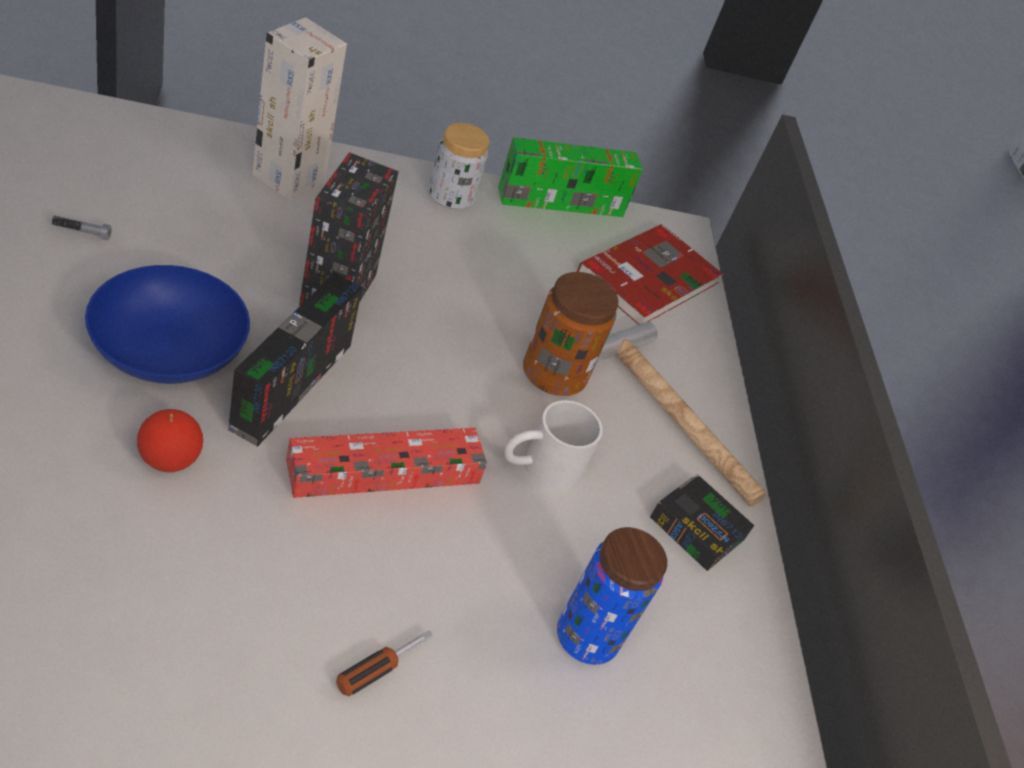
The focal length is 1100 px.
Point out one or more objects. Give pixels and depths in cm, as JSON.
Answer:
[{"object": "box", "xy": [569, 177], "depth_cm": 151.6}, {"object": "jar", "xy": [612, 595], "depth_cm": 98.4}]

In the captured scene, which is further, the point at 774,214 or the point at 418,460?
the point at 774,214

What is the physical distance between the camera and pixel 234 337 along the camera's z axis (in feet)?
3.980

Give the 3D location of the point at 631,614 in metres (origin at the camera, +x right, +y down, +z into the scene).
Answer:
(0.109, 0.210, 1.003)

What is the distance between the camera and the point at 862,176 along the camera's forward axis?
3699 mm

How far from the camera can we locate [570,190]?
5.032ft

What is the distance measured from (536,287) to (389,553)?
47.1cm

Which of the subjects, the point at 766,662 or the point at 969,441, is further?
the point at 969,441

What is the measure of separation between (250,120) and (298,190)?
1.766 meters

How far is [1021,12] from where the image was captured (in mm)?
5060

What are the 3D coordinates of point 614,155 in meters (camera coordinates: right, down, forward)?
(0.142, -0.318, 1.530)

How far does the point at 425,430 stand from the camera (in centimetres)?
117.2

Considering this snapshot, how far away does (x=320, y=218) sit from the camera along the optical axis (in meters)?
1.206

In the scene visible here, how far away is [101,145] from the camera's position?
140.8 cm

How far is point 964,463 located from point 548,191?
1.790 meters

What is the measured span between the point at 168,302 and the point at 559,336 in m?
0.441

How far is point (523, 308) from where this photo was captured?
140.0cm

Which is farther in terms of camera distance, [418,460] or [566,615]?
[418,460]
